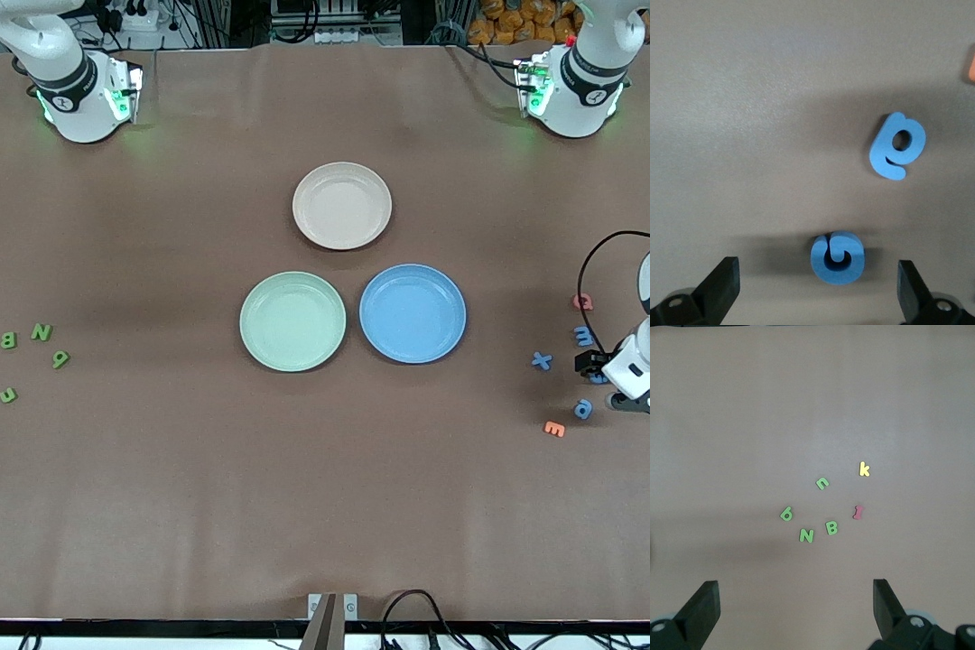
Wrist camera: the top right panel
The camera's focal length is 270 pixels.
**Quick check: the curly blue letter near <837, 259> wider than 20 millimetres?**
Yes.

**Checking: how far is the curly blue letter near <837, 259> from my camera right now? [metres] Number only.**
0.159

